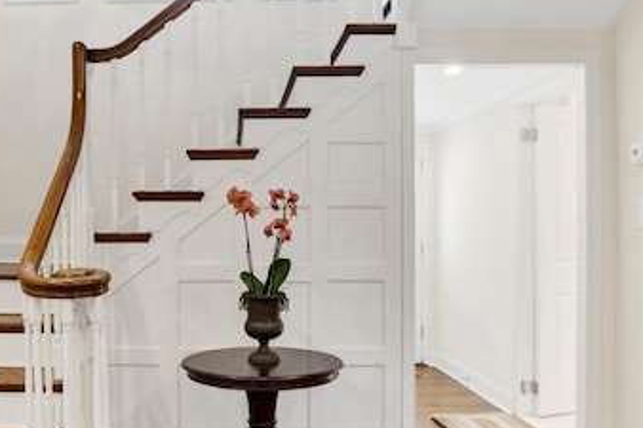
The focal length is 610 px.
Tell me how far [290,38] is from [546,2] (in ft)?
4.96

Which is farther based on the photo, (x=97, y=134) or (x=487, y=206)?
(x=487, y=206)

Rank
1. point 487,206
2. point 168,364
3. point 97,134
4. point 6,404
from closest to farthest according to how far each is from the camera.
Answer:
point 6,404 → point 168,364 → point 97,134 → point 487,206

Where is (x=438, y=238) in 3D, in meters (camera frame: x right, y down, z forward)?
(1.05, 0.24, 5.98)

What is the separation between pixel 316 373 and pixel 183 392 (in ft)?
2.87

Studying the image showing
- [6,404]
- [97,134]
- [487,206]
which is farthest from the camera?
[487,206]

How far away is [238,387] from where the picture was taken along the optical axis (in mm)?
2261

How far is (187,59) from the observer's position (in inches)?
151

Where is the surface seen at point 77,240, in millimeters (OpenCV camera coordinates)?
(-1037, 112, 2475)

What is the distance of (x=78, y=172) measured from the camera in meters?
2.47

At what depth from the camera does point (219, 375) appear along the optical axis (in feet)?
7.53

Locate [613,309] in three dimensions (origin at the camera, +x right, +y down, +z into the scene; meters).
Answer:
(1.38, 0.46, 3.22)

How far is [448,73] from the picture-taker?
153 inches

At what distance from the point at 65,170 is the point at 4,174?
174 centimetres

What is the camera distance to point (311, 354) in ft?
8.79

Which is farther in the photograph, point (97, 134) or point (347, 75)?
point (97, 134)

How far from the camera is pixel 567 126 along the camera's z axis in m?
4.49

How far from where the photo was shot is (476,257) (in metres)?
5.12

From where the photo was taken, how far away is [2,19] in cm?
374

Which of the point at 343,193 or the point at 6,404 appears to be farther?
the point at 343,193

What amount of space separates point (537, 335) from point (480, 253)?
0.87 metres

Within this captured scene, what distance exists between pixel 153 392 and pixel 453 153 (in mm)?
3634

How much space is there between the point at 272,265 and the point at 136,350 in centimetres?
89
